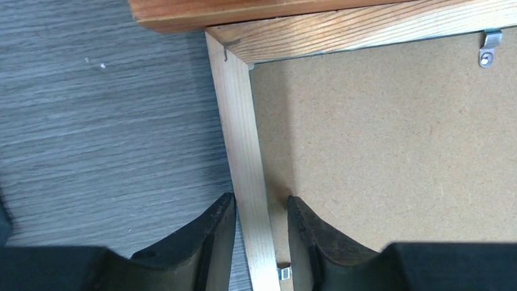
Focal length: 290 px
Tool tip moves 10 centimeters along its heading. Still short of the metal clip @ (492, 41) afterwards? no
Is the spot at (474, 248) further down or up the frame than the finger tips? down
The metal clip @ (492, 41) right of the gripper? yes
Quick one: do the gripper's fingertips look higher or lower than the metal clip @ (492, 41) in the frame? lower
